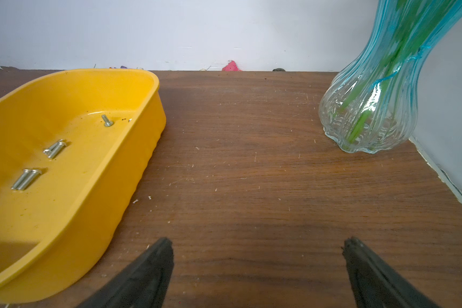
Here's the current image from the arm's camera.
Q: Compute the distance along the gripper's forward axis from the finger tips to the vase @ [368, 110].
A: 14.6 centimetres
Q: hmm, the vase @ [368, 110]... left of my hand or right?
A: Right
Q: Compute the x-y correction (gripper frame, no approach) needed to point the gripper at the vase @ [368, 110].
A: 13.1 centimetres right, then 3.1 centimetres up
